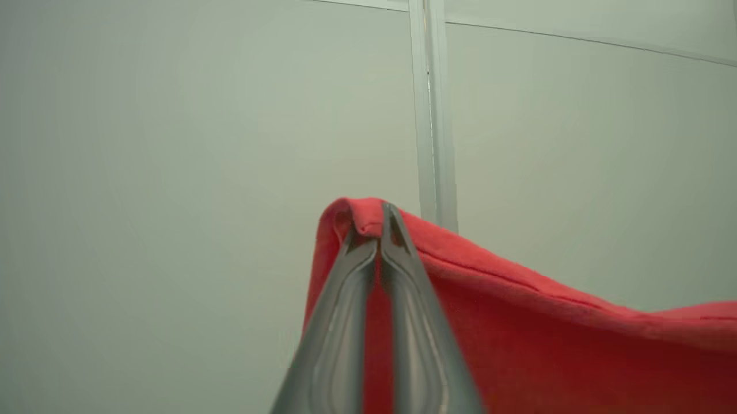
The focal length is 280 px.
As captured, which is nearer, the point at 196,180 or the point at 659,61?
the point at 196,180

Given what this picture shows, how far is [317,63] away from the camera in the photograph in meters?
0.460

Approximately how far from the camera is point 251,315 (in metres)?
0.425

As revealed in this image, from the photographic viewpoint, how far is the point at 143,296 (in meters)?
0.392

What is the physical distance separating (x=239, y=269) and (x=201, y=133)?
0.704ft

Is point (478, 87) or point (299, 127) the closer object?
point (299, 127)

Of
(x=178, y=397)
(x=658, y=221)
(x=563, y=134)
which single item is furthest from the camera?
(x=658, y=221)

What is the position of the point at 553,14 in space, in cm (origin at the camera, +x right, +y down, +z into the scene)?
(39.6, -39.6, 57.9)

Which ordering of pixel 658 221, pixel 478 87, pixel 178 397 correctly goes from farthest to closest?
pixel 658 221 → pixel 478 87 → pixel 178 397

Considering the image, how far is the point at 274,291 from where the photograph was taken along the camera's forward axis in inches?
17.09

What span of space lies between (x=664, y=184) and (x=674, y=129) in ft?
0.475

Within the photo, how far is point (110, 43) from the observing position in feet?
1.269

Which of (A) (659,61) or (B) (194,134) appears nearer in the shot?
(B) (194,134)

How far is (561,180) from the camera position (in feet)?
1.863

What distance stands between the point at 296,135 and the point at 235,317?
0.296 metres

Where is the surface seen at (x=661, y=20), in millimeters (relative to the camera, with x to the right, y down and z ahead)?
(741, -451, 654)

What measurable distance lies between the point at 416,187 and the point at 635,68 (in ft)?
2.066

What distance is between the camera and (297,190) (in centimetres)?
44.7

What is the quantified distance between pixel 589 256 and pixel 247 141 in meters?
0.696

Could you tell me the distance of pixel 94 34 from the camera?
15.04 inches

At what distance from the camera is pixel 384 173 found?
48.1 centimetres

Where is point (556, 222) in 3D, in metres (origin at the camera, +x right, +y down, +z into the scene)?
(0.381, 0.047, 0.560)

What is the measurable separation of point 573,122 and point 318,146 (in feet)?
1.748
